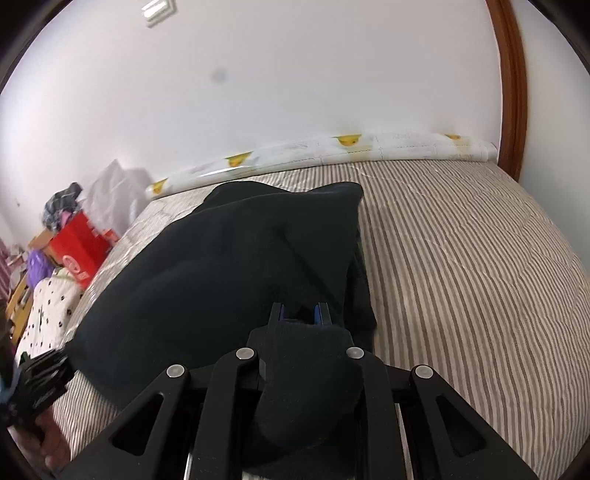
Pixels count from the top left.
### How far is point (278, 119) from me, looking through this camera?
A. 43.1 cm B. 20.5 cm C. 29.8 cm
A. 43.1 cm

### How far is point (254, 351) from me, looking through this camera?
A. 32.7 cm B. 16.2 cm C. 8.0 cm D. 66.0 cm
C. 8.0 cm

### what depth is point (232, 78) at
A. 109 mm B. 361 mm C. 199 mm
B. 361 mm

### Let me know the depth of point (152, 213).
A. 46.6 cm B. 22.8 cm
A. 46.6 cm

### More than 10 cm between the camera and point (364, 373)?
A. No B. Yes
A. No

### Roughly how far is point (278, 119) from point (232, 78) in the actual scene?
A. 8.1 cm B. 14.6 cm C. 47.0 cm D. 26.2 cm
B. 14.6 cm

